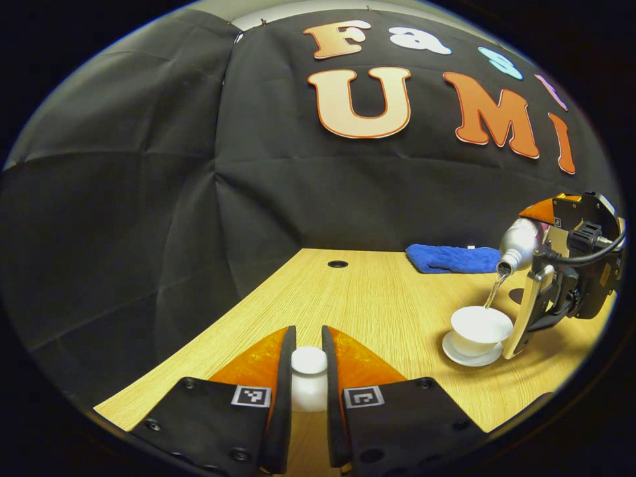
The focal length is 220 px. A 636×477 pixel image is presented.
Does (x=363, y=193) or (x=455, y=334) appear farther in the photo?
(x=363, y=193)

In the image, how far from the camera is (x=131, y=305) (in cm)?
35.2

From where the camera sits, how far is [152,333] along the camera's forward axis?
399mm

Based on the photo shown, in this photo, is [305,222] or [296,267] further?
[305,222]

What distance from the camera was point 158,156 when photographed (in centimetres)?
40.3

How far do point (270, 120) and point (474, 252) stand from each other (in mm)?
814

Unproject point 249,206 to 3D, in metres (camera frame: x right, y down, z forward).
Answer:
(-0.228, -0.124, 0.676)

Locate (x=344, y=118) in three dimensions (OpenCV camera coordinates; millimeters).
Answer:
(88, -425, 564)

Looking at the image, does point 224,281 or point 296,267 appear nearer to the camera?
point 296,267

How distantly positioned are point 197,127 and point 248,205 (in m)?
0.353

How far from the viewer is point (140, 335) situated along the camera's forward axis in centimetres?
35.9

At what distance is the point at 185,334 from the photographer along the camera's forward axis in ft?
1.681

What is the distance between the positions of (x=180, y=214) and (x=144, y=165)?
200 mm

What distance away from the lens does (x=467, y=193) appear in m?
0.535

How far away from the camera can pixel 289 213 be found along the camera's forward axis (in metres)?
0.683

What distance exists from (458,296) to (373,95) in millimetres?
672

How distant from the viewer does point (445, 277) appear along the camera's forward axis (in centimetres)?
44.8
